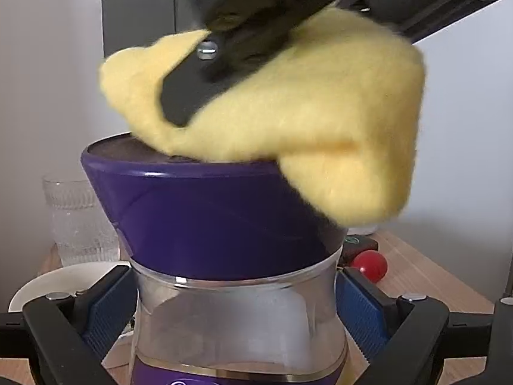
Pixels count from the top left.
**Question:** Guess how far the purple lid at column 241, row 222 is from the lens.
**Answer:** about 10.9 cm

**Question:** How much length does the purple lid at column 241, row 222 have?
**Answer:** about 7.2 cm

